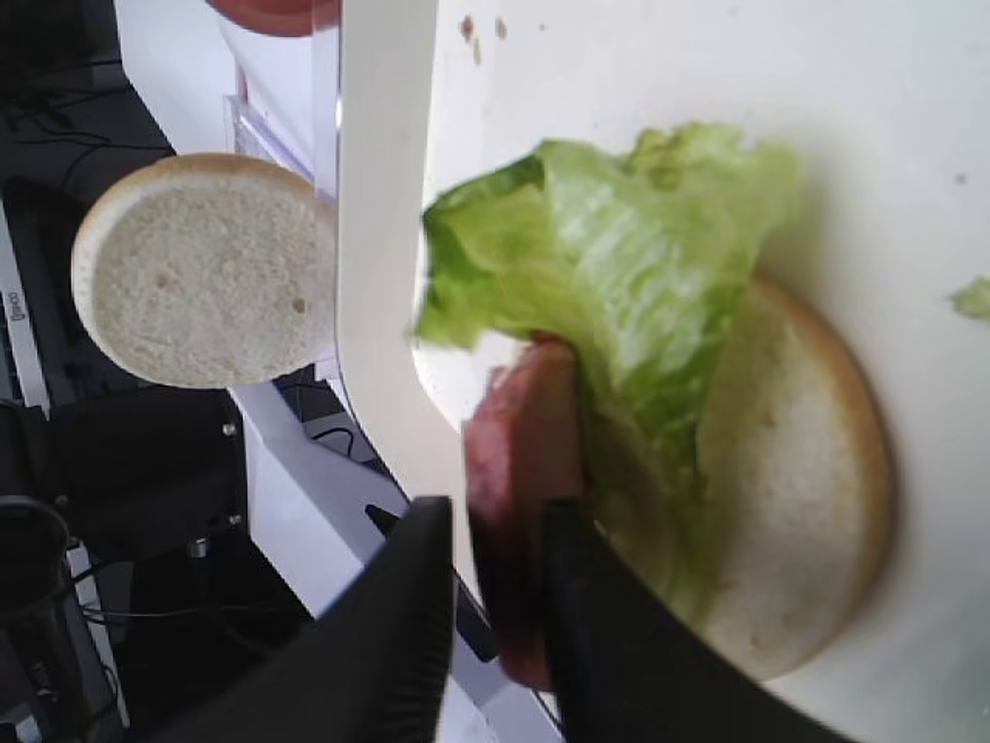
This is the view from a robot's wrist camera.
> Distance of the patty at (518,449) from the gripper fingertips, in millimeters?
21 millimeters.
